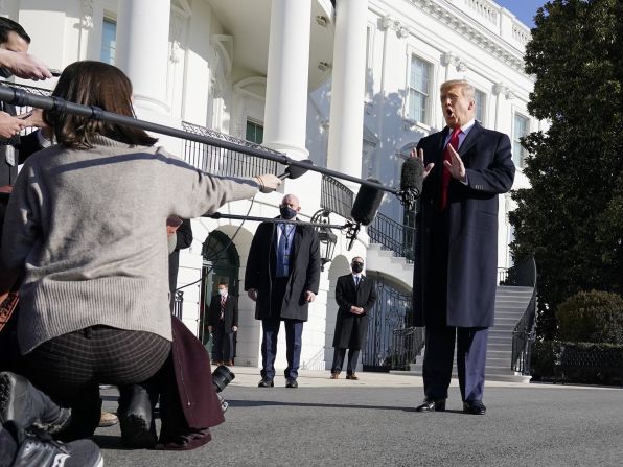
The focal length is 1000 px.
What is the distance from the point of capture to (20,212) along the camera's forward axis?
3.69 metres

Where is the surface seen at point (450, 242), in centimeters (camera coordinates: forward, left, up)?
(686, -95, -6)

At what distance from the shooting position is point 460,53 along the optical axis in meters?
38.7

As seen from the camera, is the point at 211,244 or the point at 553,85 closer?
the point at 211,244

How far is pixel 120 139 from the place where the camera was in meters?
3.78

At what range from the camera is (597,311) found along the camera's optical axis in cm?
2394

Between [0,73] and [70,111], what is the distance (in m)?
2.86

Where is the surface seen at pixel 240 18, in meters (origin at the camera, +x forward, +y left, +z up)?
(25.62, 1.81, 5.52)

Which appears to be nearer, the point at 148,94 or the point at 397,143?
the point at 148,94

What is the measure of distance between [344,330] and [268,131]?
6.19 meters

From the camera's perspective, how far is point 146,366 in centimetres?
379

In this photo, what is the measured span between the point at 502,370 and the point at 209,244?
6.99 m

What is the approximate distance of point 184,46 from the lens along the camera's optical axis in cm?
2478

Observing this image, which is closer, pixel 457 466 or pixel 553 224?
pixel 457 466

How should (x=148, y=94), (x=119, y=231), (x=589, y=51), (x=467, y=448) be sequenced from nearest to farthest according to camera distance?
1. (x=119, y=231)
2. (x=467, y=448)
3. (x=148, y=94)
4. (x=589, y=51)

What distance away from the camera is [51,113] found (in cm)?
355

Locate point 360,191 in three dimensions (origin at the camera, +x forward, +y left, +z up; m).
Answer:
(4.58, -0.22, 0.19)

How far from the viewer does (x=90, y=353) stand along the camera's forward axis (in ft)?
11.9

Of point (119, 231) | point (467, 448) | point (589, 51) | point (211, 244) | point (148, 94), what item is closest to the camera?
point (119, 231)

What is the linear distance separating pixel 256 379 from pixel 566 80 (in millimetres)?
18587

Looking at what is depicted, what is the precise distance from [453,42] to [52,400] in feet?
118

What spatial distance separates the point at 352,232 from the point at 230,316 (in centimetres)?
1675

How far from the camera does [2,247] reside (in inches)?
147
